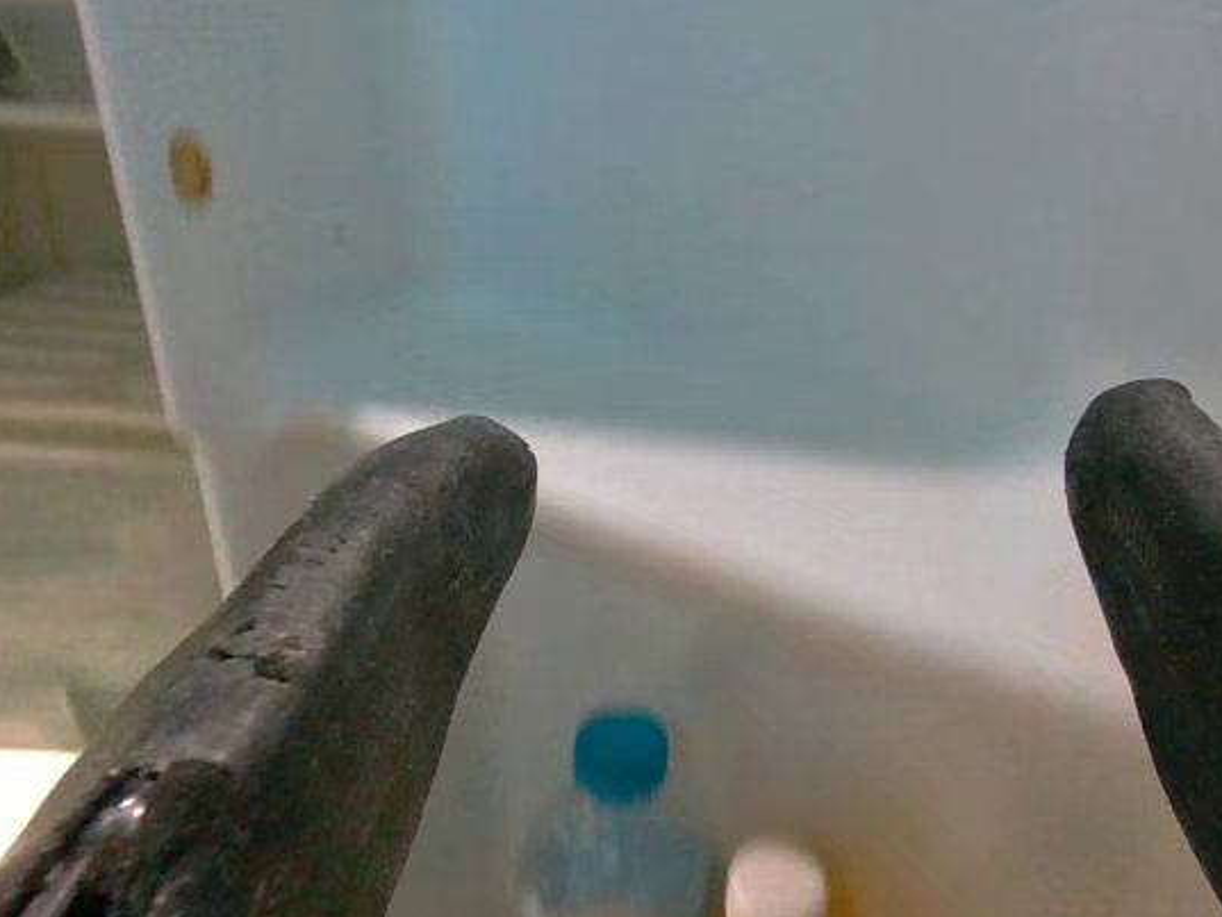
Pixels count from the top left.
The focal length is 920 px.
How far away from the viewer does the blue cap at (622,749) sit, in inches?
around 11.1 in
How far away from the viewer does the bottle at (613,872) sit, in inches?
around 11.4 in
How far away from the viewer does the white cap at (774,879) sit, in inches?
around 10.1 in
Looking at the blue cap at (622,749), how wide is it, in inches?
around 1.1 in
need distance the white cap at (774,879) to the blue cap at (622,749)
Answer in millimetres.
around 59 mm
